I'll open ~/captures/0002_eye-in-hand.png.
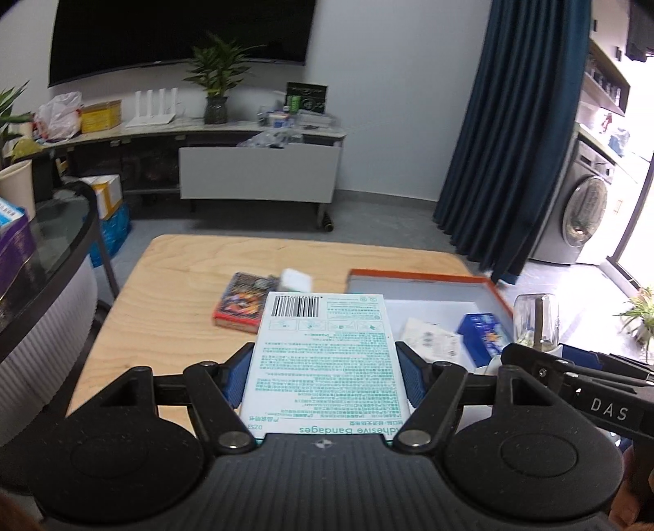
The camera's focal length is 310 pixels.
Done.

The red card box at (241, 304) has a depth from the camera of 35cm.
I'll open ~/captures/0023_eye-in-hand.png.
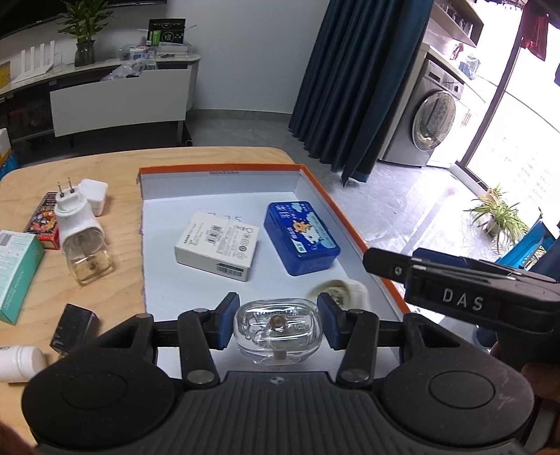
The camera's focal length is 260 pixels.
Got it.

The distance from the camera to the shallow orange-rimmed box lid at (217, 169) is 33cm.
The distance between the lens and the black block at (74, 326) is 16cm.
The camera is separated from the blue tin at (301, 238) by 28cm.
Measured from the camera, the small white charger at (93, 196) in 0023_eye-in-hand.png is 26cm away.
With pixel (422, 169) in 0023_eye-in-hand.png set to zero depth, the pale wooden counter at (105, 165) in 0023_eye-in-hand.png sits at -154cm.
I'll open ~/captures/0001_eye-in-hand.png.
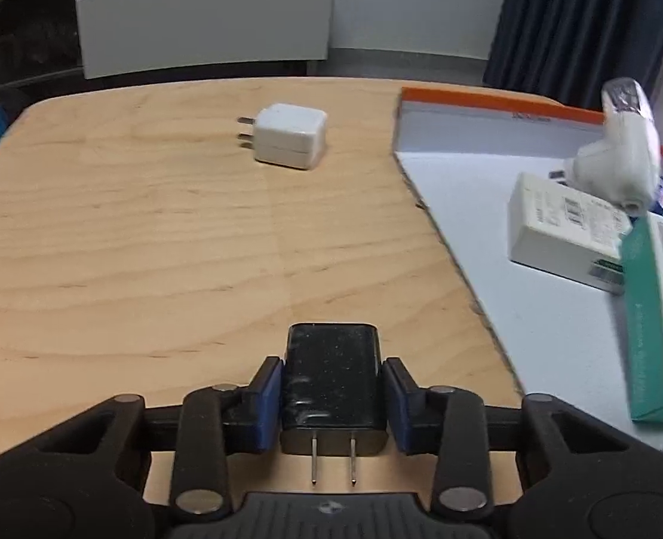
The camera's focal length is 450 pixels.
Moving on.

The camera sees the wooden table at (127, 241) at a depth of 22cm.
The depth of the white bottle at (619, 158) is 23cm.
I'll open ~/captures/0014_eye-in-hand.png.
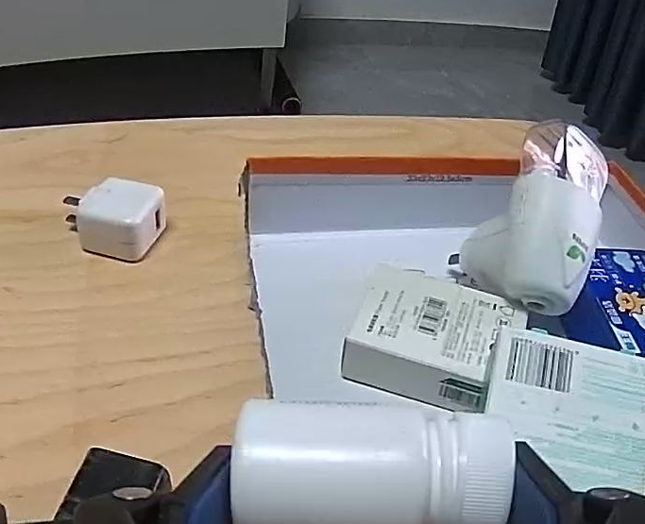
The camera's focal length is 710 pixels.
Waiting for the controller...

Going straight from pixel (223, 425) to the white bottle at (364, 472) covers 18cm.
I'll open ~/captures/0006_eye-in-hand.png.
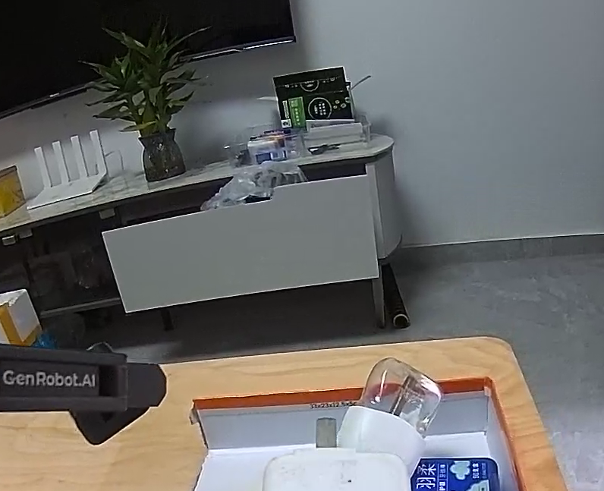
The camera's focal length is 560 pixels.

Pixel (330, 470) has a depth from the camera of 12cm.
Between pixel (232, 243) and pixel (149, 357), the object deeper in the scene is pixel (149, 357).
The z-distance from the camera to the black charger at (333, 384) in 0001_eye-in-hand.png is 15cm.
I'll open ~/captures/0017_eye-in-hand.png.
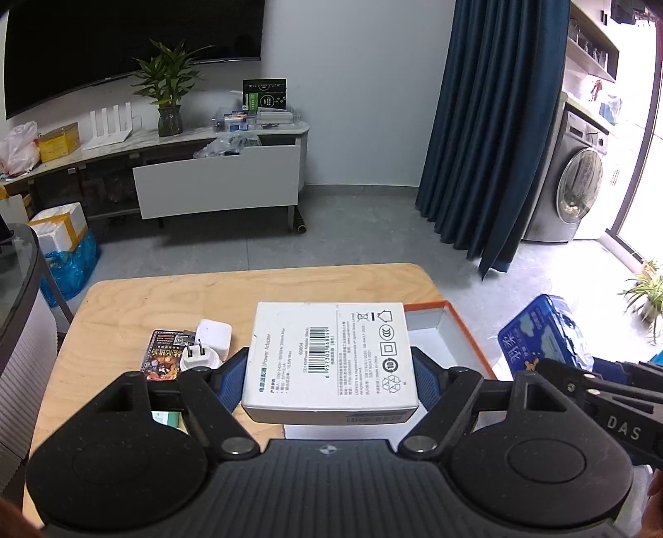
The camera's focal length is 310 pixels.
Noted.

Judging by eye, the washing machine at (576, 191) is 141cm from the camera.
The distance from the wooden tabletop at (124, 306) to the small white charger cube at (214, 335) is 19cm.
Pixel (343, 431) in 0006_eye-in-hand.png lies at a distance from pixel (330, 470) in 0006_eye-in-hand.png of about 21cm.
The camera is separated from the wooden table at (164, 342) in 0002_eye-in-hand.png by 31cm.
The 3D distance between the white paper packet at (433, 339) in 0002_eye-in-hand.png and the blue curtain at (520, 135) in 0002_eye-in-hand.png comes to 121cm.
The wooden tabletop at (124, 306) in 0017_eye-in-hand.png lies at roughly 39cm from the camera.
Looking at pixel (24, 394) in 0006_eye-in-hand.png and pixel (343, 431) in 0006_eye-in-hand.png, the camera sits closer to pixel (24, 394) in 0006_eye-in-hand.png.
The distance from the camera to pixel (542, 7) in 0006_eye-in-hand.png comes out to 143cm.
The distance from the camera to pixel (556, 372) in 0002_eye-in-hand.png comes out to 12cm.
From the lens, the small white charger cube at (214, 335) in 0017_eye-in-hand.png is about 33cm away.
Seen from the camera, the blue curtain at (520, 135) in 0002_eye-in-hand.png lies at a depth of 103cm.
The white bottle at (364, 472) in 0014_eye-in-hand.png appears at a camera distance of 13cm.
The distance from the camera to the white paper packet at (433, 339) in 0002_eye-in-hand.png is 34cm.
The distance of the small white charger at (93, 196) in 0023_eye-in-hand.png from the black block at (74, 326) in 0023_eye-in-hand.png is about 17cm.
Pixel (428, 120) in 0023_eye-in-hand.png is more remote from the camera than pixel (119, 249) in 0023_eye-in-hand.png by 123cm.
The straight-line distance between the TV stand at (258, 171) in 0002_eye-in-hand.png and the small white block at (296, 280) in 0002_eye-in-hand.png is 82cm.
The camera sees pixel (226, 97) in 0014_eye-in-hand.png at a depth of 140cm.
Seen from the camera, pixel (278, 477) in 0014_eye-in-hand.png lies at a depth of 13cm.
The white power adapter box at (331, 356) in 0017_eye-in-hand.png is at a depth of 13cm.
